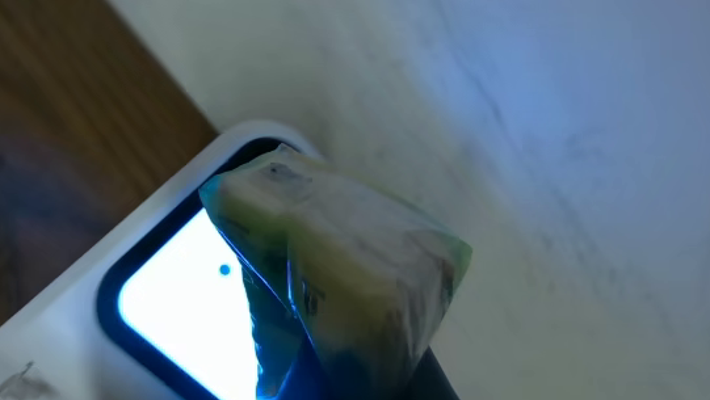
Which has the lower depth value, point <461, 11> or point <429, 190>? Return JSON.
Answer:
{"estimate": "point <461, 11>"}
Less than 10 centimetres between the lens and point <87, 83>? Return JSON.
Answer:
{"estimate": false}
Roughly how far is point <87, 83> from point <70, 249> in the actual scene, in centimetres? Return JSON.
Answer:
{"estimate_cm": 8.1}
